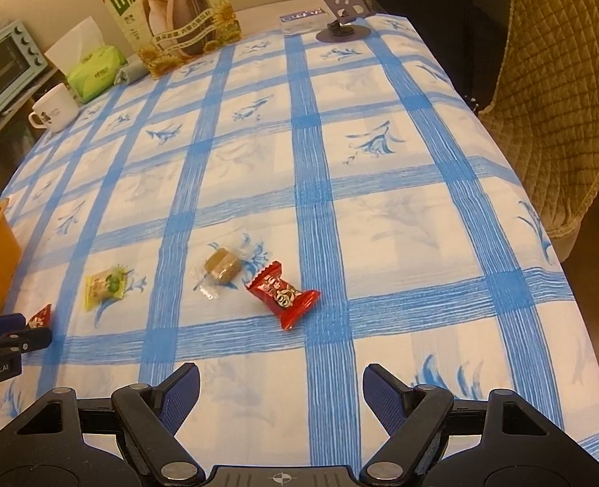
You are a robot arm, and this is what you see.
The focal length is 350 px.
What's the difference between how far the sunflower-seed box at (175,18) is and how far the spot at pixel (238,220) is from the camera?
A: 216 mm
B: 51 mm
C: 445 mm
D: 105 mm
A
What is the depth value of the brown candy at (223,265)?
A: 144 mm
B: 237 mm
B
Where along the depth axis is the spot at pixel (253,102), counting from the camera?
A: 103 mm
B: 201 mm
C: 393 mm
C
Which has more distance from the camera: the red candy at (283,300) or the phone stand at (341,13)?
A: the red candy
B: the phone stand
B
